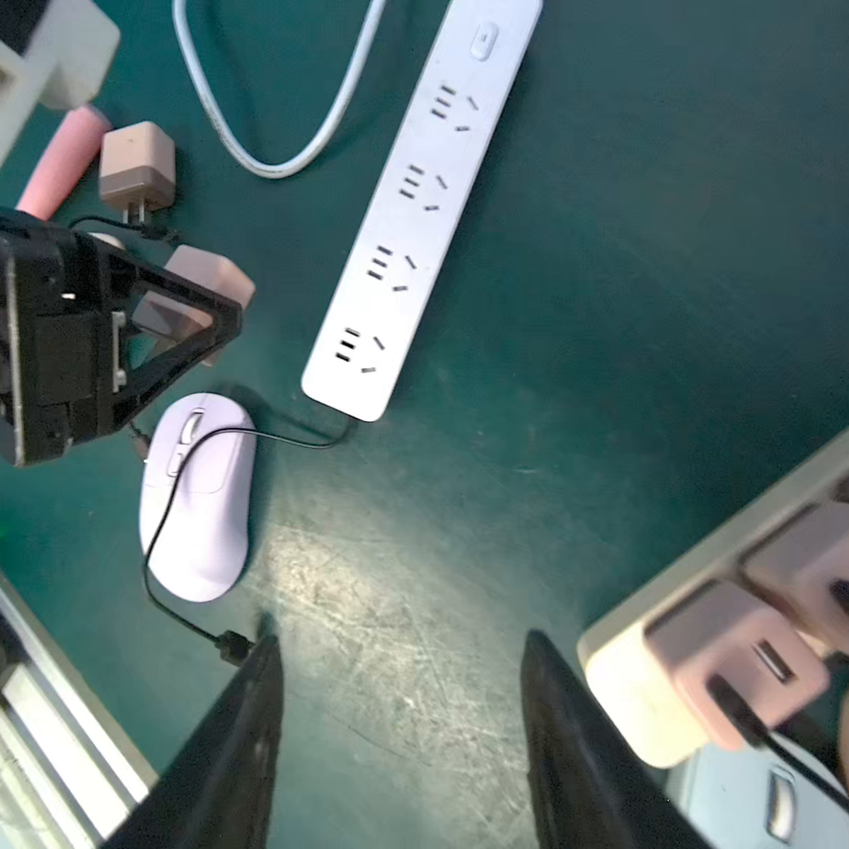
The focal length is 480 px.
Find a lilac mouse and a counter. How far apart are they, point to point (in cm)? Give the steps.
Lilac mouse: pixel (194, 506), depth ~ 25.6 cm
Counter: pixel (671, 294), depth ~ 23.7 cm
Gap across the image ~ 26.6 cm
Depth gap = 25.6 - 23.7 = 1.9 cm
Distance = sqrt(gap across the image**2 + depth gap**2) = sqrt(26.6**2 + 1.9**2) = 26.7 cm
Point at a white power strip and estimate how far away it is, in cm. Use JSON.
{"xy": [418, 199], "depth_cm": 24.7}
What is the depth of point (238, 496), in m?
0.267
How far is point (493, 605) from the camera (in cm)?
24.0
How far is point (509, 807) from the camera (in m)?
0.227
